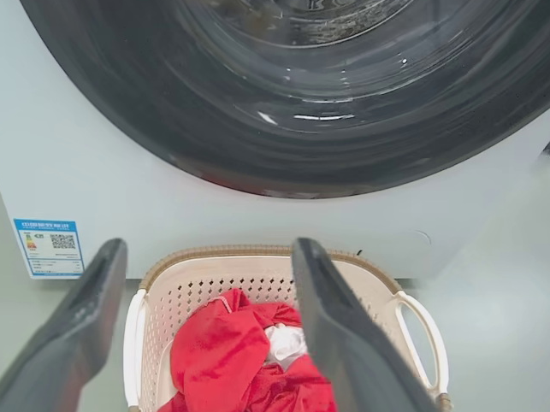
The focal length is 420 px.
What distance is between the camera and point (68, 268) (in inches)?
20.69

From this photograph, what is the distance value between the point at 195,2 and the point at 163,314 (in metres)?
0.316

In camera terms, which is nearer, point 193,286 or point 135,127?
point 135,127

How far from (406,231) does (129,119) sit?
390 millimetres

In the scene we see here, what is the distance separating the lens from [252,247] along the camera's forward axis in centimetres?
48.5

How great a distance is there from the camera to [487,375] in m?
0.645

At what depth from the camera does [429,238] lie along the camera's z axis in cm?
60.8

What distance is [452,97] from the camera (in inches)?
16.95

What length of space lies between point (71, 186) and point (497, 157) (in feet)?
1.580

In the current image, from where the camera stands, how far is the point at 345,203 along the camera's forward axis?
1.709ft

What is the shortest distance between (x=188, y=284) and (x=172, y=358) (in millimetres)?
91

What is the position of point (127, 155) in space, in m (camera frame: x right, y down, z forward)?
(-0.152, -0.052, 0.419)

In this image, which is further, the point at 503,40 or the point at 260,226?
the point at 260,226

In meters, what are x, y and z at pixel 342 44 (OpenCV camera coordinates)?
(0.061, -0.149, 0.411)

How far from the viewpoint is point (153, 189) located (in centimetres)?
45.5

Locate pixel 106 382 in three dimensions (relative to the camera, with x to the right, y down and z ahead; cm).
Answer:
(-20.4, 21.7, 47.4)

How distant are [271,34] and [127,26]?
127mm

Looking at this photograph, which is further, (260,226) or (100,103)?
(260,226)

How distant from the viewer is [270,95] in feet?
1.302

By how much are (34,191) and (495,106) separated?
478mm

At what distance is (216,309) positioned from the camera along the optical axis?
0.482 m
